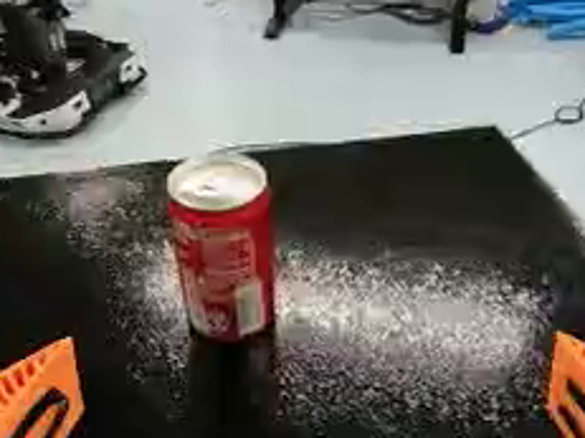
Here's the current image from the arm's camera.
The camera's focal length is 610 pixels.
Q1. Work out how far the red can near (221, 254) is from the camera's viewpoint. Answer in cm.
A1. Looks like 33.1 cm.

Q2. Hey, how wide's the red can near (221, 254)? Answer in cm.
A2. Something like 5.4 cm.

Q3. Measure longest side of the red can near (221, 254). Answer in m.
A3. 0.115 m end to end.

